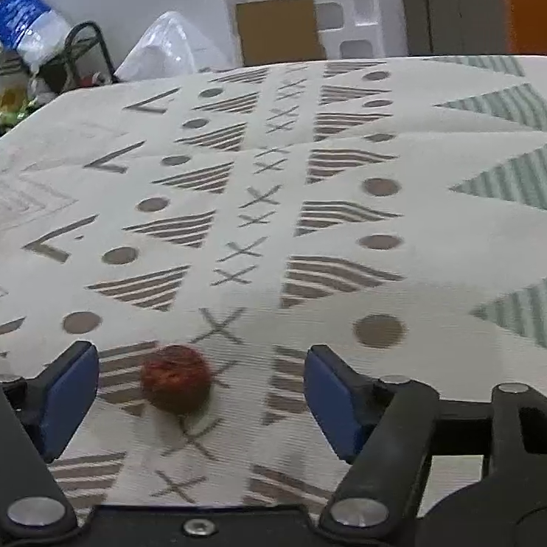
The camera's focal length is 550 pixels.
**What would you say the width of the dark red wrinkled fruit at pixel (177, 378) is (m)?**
0.025 m

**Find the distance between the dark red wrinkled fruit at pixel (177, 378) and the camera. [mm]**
188 mm

